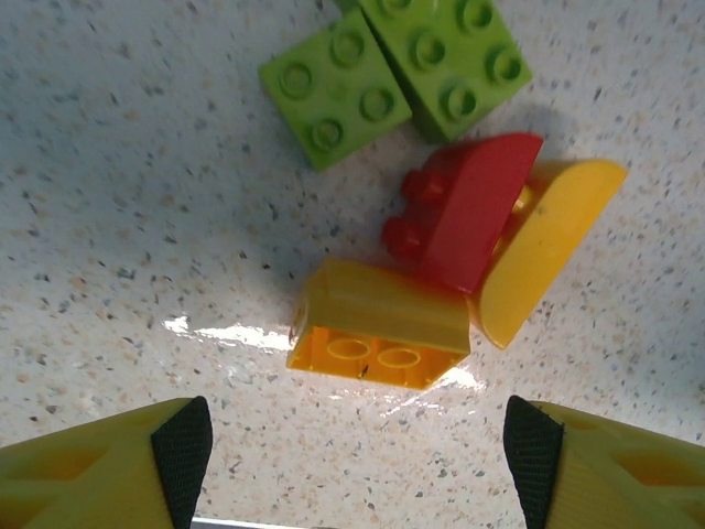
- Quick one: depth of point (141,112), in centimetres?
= 12.6
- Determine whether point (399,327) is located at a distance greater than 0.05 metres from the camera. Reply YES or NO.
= YES
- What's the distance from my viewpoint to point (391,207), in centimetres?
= 14.5
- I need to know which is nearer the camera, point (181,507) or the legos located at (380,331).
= point (181,507)
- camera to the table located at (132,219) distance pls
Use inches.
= 5.2
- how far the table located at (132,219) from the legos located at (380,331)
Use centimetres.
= 8.4
